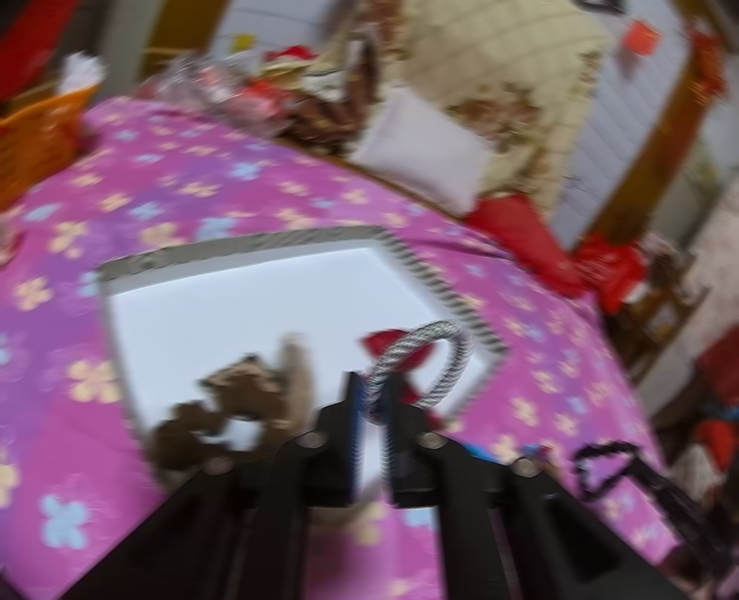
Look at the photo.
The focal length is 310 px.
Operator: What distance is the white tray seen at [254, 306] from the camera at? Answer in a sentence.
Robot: Measured from the camera, the white tray seen at [254, 306] is 247 mm away.
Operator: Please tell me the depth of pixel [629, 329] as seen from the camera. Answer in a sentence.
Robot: From where the picture was taken, pixel [629, 329] is about 910 mm away.
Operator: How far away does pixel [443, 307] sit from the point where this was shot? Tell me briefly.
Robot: The distance between the lens and pixel [443, 307] is 355 mm.
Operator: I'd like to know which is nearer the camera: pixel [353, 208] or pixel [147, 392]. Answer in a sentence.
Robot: When pixel [353, 208] and pixel [147, 392] are compared by distance to the camera, the closer is pixel [147, 392].
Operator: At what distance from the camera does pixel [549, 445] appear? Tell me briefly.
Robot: In camera coordinates, pixel [549, 445] has a depth of 279 mm.
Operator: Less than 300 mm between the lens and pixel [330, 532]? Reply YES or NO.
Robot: YES
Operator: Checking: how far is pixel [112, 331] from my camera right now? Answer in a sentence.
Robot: The estimated depth of pixel [112, 331] from the camera is 162 mm.
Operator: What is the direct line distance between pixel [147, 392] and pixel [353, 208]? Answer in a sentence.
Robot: A straight line from pixel [147, 392] to pixel [353, 208] would be 409 mm long.
